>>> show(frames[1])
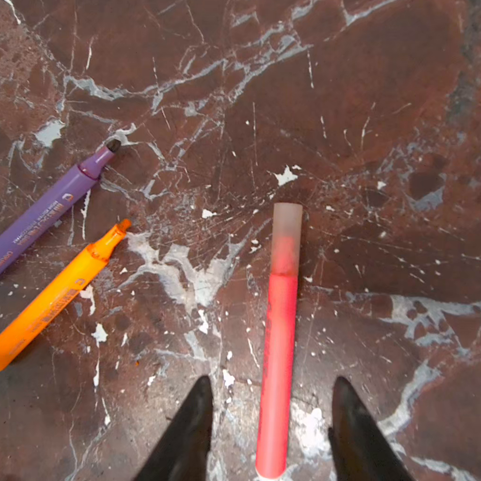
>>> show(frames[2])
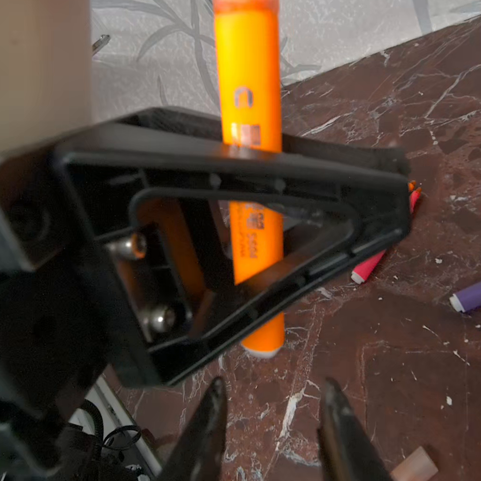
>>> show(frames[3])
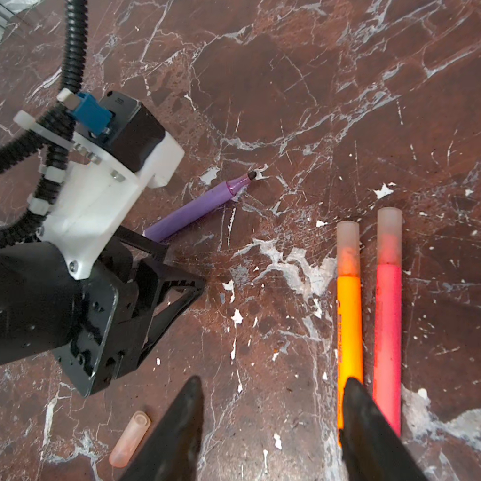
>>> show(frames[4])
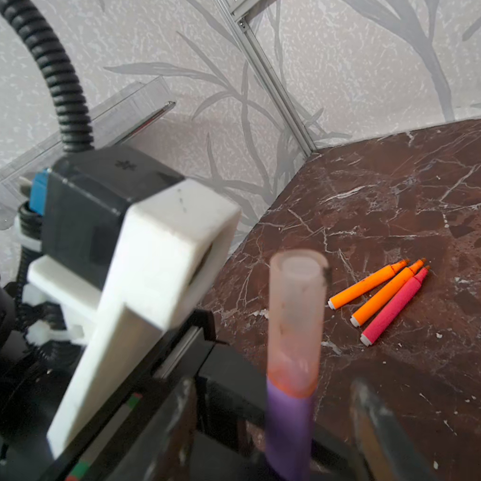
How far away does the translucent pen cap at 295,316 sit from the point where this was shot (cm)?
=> 8.2
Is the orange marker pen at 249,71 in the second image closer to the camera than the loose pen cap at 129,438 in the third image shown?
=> yep
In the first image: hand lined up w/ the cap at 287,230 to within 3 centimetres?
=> yep
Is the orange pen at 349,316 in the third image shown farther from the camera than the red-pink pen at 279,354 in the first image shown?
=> yep
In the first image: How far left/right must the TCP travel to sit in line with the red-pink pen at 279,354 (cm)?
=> right by 0.7
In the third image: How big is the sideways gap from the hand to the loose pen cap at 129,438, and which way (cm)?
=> left by 10.8
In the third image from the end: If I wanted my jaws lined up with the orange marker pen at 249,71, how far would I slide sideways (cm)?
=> left by 0.3
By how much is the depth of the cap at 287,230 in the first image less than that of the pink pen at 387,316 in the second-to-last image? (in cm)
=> 2.6
